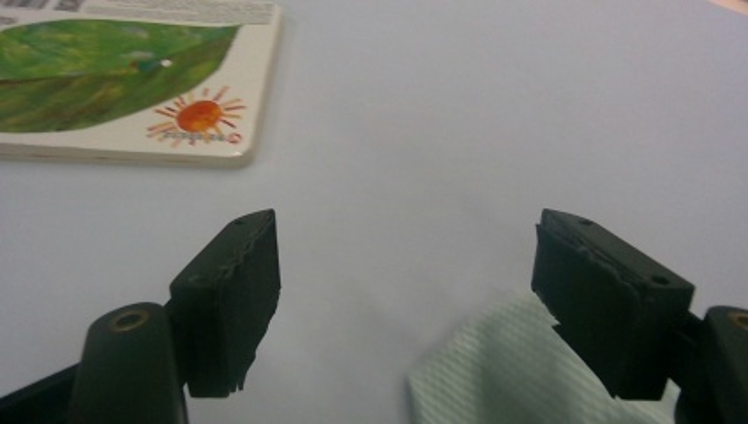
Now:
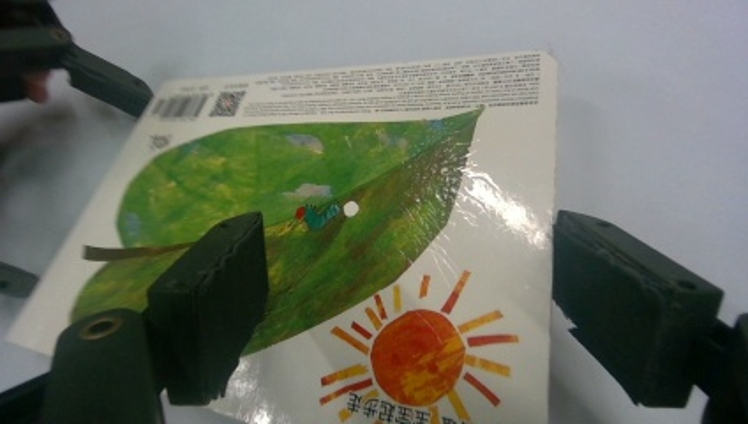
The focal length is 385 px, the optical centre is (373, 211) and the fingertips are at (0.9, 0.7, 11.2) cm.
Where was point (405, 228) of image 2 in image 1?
[197, 71]
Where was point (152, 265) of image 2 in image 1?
[16, 89]
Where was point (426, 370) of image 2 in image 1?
[203, 120]
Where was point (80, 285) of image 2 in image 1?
out of view
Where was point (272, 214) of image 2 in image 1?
[113, 64]
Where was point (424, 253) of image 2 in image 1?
[207, 80]
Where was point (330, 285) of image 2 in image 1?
[153, 94]
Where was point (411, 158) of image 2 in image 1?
[203, 42]
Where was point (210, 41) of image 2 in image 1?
out of view
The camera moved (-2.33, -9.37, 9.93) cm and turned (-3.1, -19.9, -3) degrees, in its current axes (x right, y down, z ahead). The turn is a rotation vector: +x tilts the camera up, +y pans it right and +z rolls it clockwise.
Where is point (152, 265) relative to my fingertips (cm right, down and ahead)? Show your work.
In image 1: (16, 89)
Lens distortion: small
With the camera's turn undone = (16, 89) rotated by (3.1, 19.9, 3) degrees = (212, 81)
Shift in y = 81 − 265 = -184 px
Pixels from centre = 81 − 211 = -130 px
Depth = (focal length × move down − pixels from centre × move ahead) ÷ shift = (385 × (-9.37) − (-130) × 9.93) ÷ (-184) = (-3607.45 − (-1290.9)) ÷ (-184) = -2316.55 ÷ (-184) = 12.6 cm
Right of the camera = (x − centre x) × depth ÷ focal length = (152 − 373) × 12.6 ÷ 385 = -7.2 cm
Down from the camera = (y − centre y) × depth ÷ focal length = (265 − 211) × 12.6 ÷ 385 = 1.8 cm
From the fingertips = (right, down, depth) − fingertips = (-7.2, 1.8, 12.6) − (0.9, 0.7, 11.2) = (-8.1, 1.1, 1.4) cm
Would closing now pinch that exact spot? no
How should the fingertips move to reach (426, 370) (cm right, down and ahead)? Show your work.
In image 1: (203, 120)
Lens distortion: small
With the camera's turn undone = (203, 120) rotated by (3.1, 19.9, 3) degrees = (350, 101)
Shift in y = 101 − 370 = -269 px
Pixels from centre = 101 − 211 = -110 px
Depth = (focal length × move down − pixels from centre × move ahead) ÷ shift = (385 × (-9.37) − (-110) × 9.93) ÷ (-269) = (-3607.45 − (-1092.3)) ÷ (-269) = -2515.15 ÷ (-269) = 9.3 cm
Right of the camera = (x − centre x) × depth ÷ focal length = (426 − 373) × 9.3 ÷ 385 = 1.3 cm
Down from the camera = (y − centre y) × depth ÷ focal length = (370 − 211) × 9.3 ÷ 385 = 3.8 cm
From the fingertips = (right, down, depth) − fingertips = (1.3, 3.8, 9.3) − (0.9, 0.7, 11.2) = (0.4, 3.1, -1.9) cm
Would closing now pinch that exact spot? no
